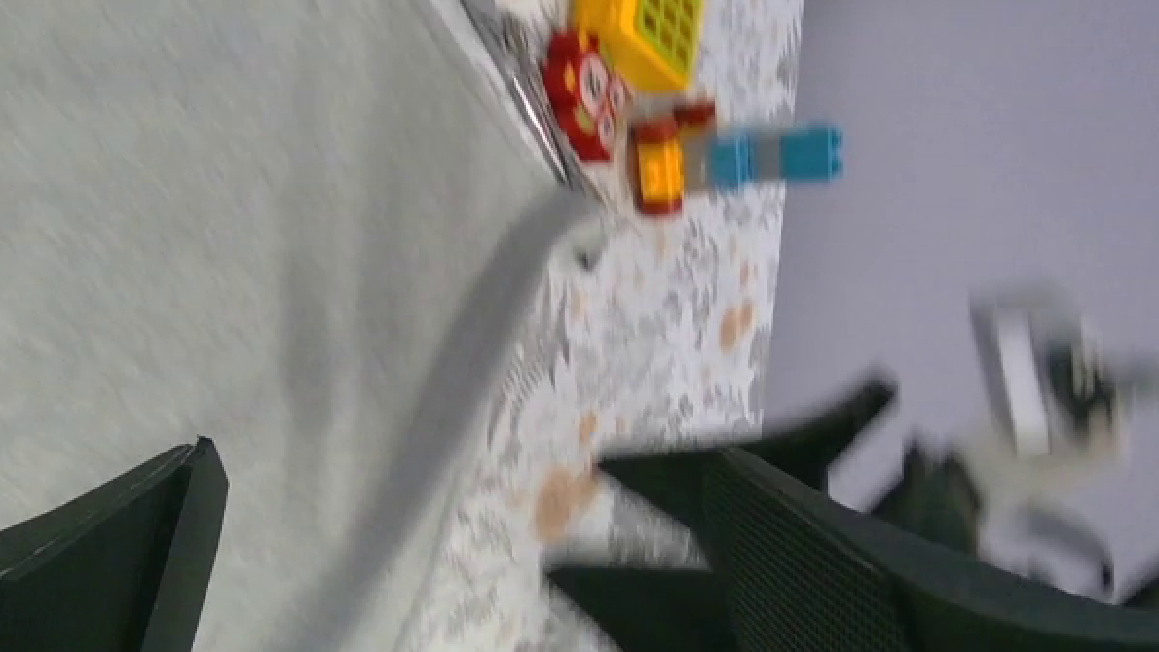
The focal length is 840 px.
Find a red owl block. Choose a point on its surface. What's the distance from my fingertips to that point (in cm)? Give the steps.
Where the fingertips would meet: at (457, 453), depth ≈ 14.9 cm
Red owl block: at (589, 94), depth ≈ 45.2 cm
Ahead = object depth - fingertip depth = 45.2 - 14.9 = 30.3 cm
Right of the fingertips ≈ 6.7 cm
Down from the fingertips ≈ -15.6 cm
Distance = √(ahead² + right² + down²) = √(30.3² + 6.7² + (-15.6)²) = 34.7 cm
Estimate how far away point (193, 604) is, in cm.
13.4
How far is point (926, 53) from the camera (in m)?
0.760
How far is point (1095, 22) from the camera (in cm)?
68.5
